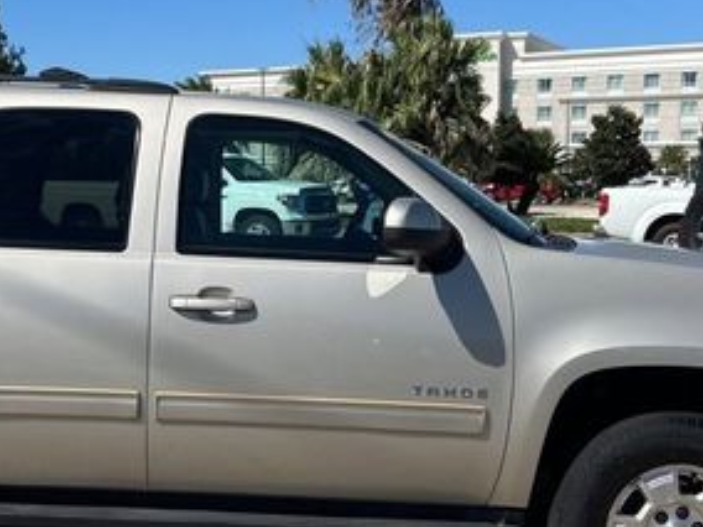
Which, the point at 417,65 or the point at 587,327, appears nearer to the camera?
the point at 587,327

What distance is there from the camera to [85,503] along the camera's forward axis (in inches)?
171

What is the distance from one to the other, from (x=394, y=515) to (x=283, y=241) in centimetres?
102

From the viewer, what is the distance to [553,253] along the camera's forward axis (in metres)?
4.32

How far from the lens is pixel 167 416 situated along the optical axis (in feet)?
13.8

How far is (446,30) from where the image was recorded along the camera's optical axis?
104 feet

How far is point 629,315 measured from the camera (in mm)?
4249

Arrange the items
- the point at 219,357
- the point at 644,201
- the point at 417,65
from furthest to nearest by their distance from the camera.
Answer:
the point at 417,65, the point at 644,201, the point at 219,357

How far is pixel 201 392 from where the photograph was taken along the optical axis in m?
4.20

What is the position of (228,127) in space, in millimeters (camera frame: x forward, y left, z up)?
(4405, 443, 492)

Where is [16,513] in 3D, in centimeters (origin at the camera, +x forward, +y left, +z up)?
(428, 118, -88)

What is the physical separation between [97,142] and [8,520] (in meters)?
1.39

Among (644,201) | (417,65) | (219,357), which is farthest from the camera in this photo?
(417,65)

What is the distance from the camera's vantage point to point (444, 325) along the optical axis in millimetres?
4195

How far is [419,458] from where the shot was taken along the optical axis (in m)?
4.23

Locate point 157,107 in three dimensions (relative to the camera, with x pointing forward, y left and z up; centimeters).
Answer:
(445, 71, 57)

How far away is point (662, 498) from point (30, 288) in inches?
89.1

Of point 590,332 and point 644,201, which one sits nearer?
point 590,332

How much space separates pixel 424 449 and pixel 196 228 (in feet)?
3.56

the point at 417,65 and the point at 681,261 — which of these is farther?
the point at 417,65

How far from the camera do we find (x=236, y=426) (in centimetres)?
421

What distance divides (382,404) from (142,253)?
0.97m

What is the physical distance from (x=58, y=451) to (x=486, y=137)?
93.9ft
